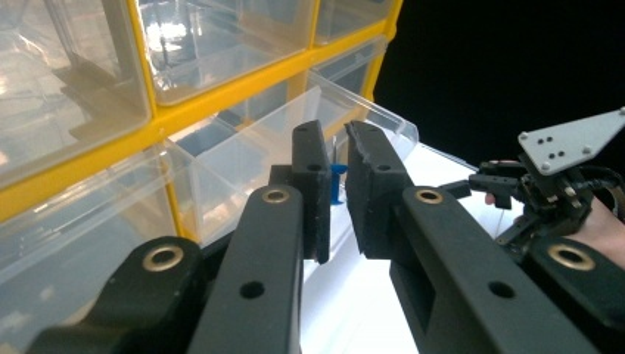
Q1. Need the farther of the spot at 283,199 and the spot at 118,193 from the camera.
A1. spot at 118,193

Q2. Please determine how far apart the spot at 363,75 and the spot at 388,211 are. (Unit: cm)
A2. 27.0

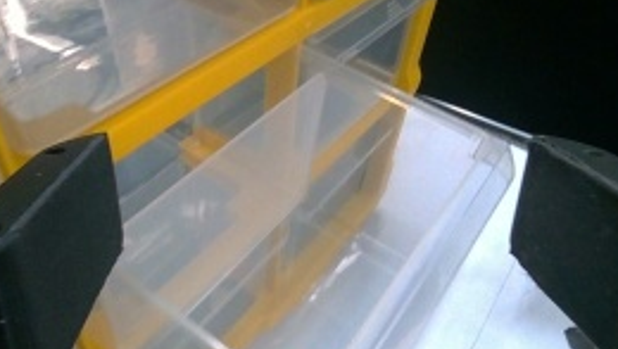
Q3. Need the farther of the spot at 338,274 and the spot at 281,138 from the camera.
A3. spot at 338,274

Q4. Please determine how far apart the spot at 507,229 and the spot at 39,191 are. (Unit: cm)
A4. 40.9

